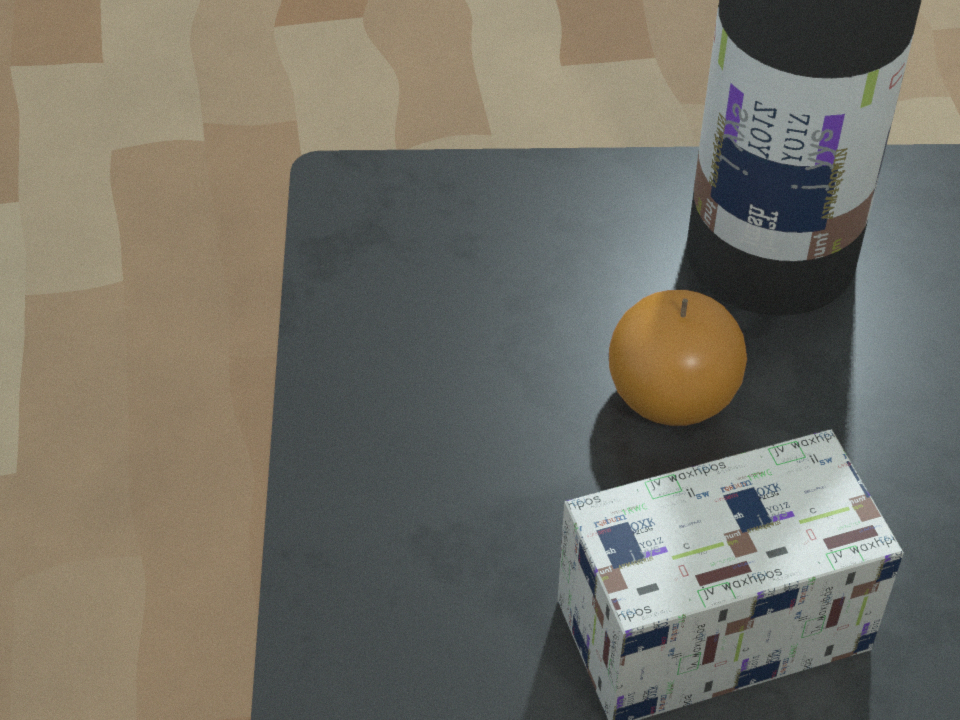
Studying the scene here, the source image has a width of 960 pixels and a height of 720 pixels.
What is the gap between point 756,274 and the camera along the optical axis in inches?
34.06

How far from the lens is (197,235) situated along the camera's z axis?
919 mm

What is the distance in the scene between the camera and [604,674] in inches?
28.46

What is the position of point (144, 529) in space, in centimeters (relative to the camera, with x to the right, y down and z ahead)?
(-15.2, 7.7, 79.9)

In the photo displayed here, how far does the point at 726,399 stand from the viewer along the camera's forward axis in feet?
2.67

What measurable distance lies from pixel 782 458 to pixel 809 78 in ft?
0.55

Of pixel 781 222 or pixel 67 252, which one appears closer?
pixel 781 222

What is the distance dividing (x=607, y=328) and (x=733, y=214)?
8.6 cm

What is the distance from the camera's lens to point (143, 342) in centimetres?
87.1

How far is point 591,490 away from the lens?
81.4 cm

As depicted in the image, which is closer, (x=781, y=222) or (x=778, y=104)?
(x=778, y=104)

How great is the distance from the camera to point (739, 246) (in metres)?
0.86

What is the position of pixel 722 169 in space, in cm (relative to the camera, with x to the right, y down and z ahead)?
(11.5, -9.0, 83.4)

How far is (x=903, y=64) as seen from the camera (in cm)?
78.8

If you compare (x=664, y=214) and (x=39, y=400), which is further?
(x=664, y=214)

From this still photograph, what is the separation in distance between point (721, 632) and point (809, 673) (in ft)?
0.23

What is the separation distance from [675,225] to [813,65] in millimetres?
178
